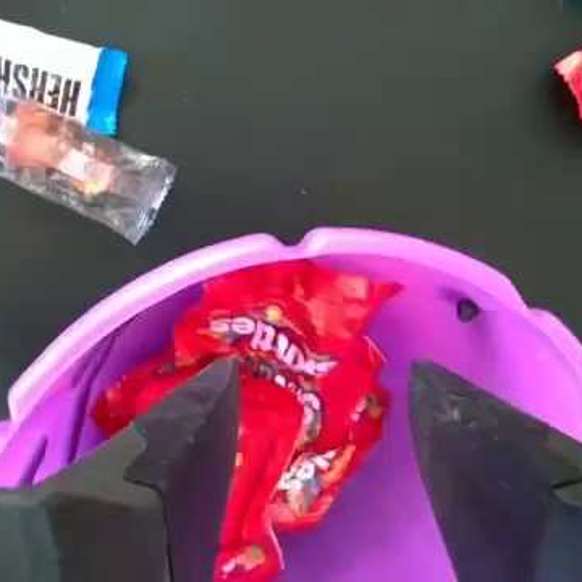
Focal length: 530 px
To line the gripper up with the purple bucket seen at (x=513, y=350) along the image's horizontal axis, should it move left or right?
Right.
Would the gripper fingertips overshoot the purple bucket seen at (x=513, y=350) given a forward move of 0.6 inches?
Nope.
